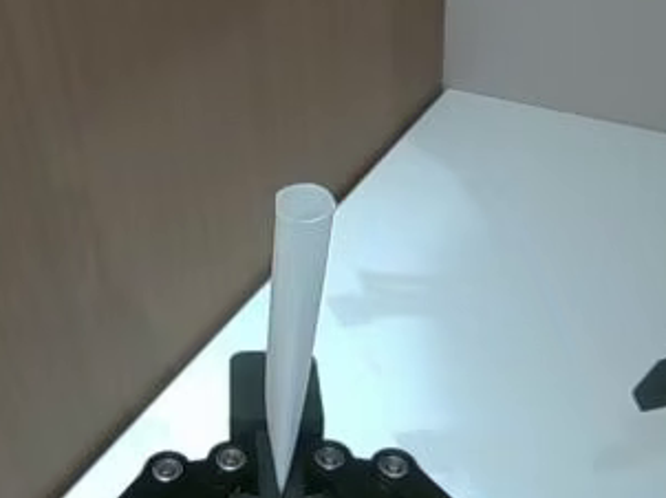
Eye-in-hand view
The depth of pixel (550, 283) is 60.3 cm.
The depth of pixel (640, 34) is 68.8 cm.
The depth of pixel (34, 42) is 35.5 cm.
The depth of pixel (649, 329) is 56.5 cm.
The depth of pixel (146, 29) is 41.9 cm.
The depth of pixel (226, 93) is 50.4 cm.
